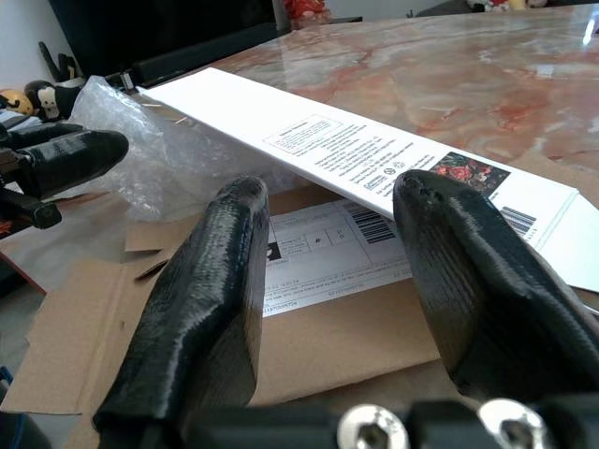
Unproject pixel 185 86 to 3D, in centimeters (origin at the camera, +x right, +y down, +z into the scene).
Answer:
(-8.2, -9.7, 27.9)

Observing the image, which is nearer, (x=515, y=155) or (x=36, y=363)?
(x=36, y=363)

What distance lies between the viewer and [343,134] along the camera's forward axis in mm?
194

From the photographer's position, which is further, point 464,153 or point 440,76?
point 440,76

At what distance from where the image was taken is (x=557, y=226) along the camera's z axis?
15.1 cm

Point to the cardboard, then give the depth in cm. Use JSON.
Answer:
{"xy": [328, 326], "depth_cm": 15.1}

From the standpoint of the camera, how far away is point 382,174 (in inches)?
6.44

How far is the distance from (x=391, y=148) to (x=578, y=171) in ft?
0.461

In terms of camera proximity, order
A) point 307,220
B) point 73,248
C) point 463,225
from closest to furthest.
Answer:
point 463,225 → point 307,220 → point 73,248

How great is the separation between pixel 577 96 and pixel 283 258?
31.3 cm

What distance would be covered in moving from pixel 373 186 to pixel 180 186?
0.509 feet

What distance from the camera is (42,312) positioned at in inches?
7.54

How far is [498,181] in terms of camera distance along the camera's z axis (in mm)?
158

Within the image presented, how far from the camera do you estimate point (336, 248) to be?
0.191 meters

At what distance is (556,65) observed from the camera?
0.408 meters

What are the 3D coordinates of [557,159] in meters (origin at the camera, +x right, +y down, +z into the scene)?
(0.172, -0.039, 0.249)

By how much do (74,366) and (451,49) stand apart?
0.581 m

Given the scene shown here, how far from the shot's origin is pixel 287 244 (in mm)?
200

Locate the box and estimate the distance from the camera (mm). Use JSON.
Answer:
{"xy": [374, 159], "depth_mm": 174}
